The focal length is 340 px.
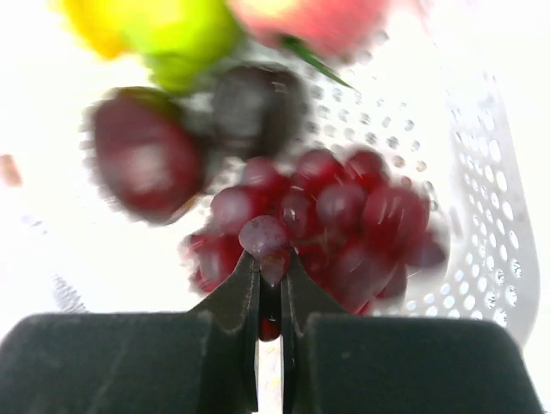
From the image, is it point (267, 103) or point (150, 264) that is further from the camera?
point (150, 264)

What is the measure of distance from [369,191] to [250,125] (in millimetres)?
70

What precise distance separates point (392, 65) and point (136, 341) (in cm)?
19.8

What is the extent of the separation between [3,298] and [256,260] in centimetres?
50.4

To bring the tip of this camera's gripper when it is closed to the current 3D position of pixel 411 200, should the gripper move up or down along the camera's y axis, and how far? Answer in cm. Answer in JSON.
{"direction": "up", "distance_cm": 2.4}

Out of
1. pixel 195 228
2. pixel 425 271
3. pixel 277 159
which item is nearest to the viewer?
pixel 425 271

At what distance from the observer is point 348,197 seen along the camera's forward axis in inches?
5.95

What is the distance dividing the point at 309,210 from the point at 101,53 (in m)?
0.19

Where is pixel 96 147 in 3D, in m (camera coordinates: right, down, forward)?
(-0.111, -0.039, 0.208)

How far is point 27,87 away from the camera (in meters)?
0.33

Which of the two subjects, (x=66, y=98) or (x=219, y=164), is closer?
(x=219, y=164)

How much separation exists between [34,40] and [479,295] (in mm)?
400

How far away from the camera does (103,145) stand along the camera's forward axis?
0.662ft

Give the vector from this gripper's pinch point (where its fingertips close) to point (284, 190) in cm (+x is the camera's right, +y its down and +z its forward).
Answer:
(0.6, -2.9, 1.4)

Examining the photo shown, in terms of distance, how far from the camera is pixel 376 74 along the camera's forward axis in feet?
0.63

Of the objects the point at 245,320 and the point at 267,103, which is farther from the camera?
the point at 267,103

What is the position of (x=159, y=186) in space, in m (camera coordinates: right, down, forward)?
(-0.066, -0.014, 0.191)

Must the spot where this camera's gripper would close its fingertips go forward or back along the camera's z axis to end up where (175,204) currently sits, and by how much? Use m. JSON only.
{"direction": "forward", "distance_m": 0.050}

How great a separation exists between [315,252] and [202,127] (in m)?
0.11

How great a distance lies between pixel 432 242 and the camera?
6.23 inches

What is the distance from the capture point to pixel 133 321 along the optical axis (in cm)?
3.4

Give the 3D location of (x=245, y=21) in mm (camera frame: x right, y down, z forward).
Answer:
(-14, -90, 160)

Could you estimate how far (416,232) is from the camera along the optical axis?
15.1 centimetres

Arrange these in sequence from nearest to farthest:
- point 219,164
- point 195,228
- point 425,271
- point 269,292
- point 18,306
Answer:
point 269,292 < point 425,271 < point 219,164 < point 195,228 < point 18,306

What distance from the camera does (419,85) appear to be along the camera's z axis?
0.18 meters

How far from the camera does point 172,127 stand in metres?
0.19

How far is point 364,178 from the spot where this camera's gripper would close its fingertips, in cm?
5.8
